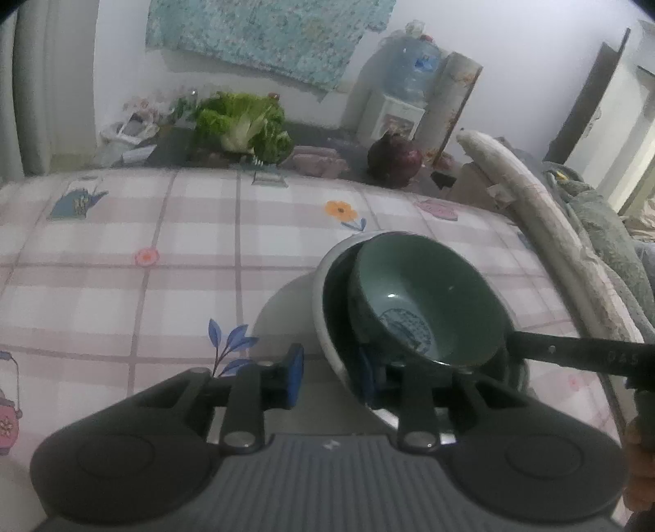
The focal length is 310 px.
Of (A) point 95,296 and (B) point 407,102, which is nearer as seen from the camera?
(A) point 95,296

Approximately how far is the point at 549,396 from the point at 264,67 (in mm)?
1910

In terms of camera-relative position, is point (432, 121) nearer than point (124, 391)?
No

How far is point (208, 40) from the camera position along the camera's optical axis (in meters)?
1.219

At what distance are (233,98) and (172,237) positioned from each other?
0.302m

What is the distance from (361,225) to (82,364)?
285 mm

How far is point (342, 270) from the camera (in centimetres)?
19.5

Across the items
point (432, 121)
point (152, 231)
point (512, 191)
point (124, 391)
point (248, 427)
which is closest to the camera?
point (248, 427)

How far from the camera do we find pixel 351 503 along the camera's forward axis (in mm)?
42

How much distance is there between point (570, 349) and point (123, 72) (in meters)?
1.930

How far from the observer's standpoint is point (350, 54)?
1.452 metres

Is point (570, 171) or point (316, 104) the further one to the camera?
point (316, 104)

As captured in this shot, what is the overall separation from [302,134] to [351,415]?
56.4cm

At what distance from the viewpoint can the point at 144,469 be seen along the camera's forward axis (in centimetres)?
4.4

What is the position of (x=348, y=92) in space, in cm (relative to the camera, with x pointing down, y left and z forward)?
(-117.7, -11.8, 166.3)

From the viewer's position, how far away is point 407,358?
0.487 feet

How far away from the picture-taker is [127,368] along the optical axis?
15.5cm

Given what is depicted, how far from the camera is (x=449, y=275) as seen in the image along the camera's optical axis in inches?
9.04

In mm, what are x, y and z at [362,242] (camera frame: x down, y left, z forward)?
(-26, -23, 211)

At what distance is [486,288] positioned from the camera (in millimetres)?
212

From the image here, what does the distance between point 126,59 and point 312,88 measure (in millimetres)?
1145

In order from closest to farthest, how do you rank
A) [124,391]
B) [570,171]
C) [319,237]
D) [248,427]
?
[248,427]
[124,391]
[319,237]
[570,171]

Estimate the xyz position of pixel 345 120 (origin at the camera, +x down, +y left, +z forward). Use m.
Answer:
(-1.040, -0.101, 1.810)
